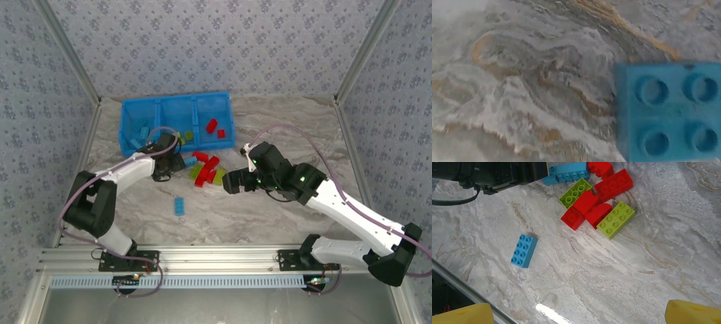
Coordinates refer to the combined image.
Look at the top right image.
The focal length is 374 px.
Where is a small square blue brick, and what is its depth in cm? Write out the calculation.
Location: (669, 112)
Opposite edges: (668, 62), (672, 161)
Size in the image = sqrt((672 - 668)^2 + (161 - 62)^2) = 99 px
Actual size ≈ 3.2 cm
Depth = focal length * actual size / size in the image = 374 * 3.2 / 99 = 12.1 cm
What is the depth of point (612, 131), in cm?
13.5
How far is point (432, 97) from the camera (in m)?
0.12
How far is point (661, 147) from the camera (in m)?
0.12
